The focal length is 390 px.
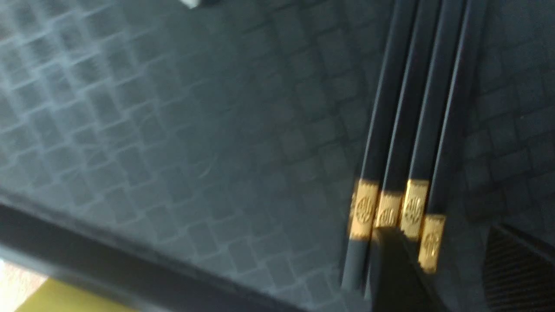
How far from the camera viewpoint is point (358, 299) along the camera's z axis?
6.18 inches

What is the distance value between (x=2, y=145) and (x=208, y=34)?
8.8 centimetres

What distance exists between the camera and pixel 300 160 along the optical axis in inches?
5.68

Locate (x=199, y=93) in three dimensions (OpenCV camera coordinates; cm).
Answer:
(-3.1, -2.5, 14.0)

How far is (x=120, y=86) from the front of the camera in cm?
14.1

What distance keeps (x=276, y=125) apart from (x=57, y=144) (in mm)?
81

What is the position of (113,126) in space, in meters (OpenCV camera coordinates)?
(-0.063, -0.013, 0.144)

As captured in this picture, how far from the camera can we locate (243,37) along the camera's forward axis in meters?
0.136

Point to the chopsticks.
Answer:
[406, 130]

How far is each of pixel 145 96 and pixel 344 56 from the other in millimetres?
72

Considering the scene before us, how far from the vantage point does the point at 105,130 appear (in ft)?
0.474

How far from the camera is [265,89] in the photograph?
139mm

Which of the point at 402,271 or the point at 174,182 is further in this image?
the point at 174,182

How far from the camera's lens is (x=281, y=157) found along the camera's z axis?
14.4 cm

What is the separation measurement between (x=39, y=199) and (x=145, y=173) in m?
0.043

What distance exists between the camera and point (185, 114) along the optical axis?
14.2 centimetres
